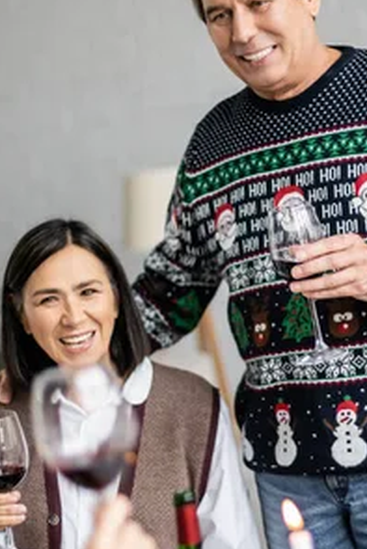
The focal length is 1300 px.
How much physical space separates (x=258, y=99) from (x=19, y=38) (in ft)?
12.8

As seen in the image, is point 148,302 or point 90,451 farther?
point 148,302

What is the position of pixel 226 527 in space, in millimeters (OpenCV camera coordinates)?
(75, 444, 2269)

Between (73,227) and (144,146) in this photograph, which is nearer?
(73,227)

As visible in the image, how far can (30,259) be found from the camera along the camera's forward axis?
92.5 inches

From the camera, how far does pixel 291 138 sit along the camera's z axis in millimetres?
2174

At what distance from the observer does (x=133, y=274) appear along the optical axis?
5794 mm

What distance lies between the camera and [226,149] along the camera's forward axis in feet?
7.45

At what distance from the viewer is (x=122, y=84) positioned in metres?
5.73

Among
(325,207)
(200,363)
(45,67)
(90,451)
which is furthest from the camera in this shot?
(45,67)

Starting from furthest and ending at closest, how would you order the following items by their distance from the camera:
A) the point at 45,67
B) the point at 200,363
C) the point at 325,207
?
the point at 45,67
the point at 200,363
the point at 325,207

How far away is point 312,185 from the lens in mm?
2147

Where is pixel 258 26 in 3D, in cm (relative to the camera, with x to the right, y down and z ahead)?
(12, -40, 213)

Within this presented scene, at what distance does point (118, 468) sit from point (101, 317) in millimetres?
1161

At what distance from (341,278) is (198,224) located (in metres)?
0.54

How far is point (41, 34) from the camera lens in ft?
19.4

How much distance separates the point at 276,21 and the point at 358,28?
3.11 m

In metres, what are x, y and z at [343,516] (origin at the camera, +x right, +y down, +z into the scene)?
(0.27, 0.40, 2.15)

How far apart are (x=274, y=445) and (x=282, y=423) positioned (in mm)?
47

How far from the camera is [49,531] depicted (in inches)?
89.2

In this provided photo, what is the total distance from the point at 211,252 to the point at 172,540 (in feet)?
1.71

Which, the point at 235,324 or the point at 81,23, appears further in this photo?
the point at 81,23

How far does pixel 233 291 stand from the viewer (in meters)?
2.27
